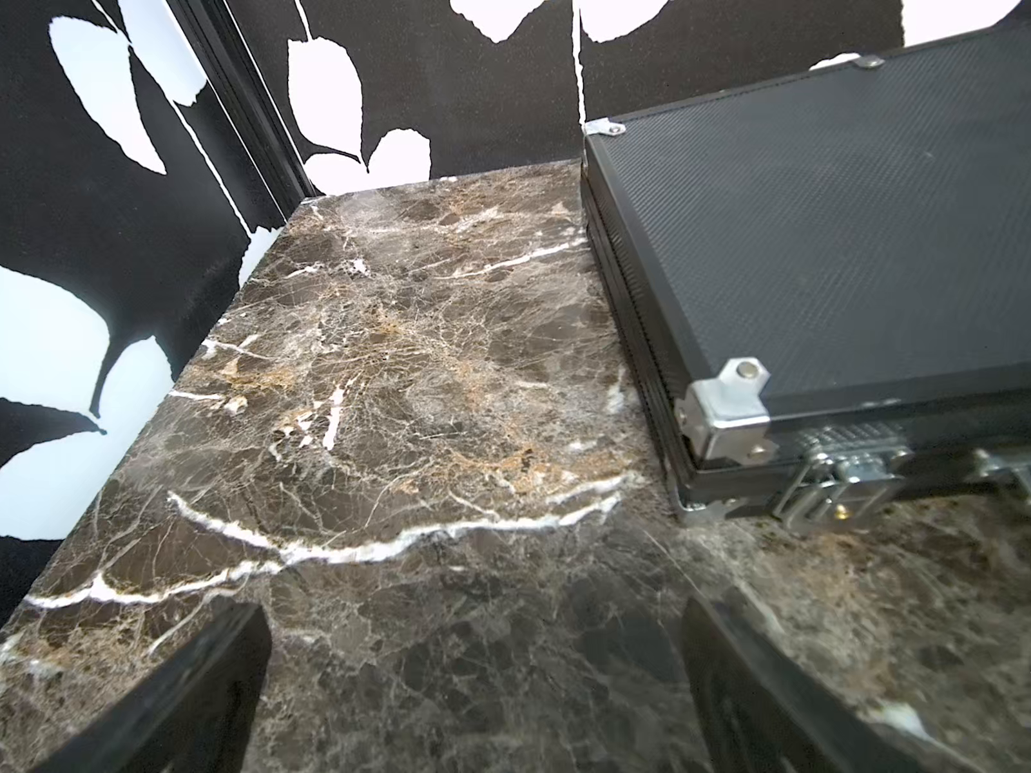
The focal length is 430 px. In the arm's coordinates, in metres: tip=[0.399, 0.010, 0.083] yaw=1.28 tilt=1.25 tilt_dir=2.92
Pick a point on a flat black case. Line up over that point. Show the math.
Flat black case: at (870, 268)
Spot straight below the gripper: (514, 689)
Offset right in the picture ≈ 0.134 m
Offset up in the picture ≈ 0.093 m
Picture right, in the arm's axes = (cos(yaw), sin(yaw)) = (cos(1.28), sin(1.28)) = (0.287, 0.958)
Picture up, in the arm's axes = (-sin(yaw), cos(yaw)) = (-0.958, 0.287)
Move = offset right × picture right + offset up × picture up = 0.134 × (0.287, 0.958) + 0.093 × (-0.958, 0.287) = (-0.051, 0.155) m
Target = tip + move = (0.399, 0.010) + (-0.051, 0.155) = (0.348, 0.165) m
Distance to move = √((-0.051)² + 0.155²) = 0.163 m
Lined up before moving (within 0.02 m)? 0.163 ≥ 0.02, so no
